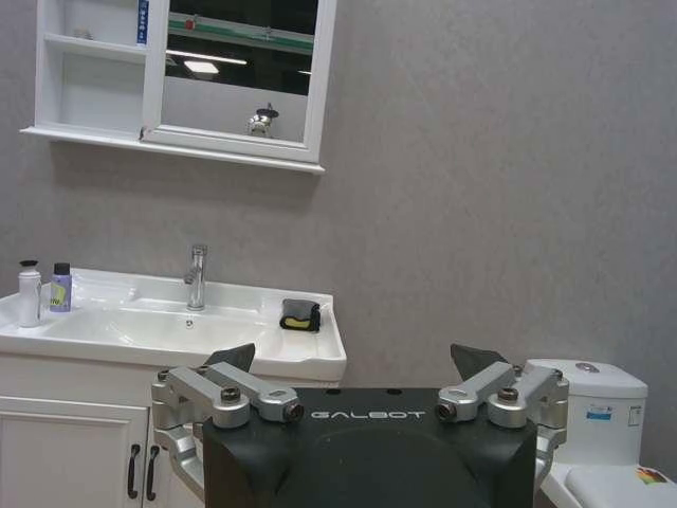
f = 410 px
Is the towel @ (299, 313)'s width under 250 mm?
Yep.
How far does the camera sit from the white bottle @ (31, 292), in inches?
35.3 in.
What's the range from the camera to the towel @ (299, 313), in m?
1.138 m.
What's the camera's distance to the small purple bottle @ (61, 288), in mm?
1020 mm.
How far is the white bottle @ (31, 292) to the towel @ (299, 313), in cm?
62.6 cm.
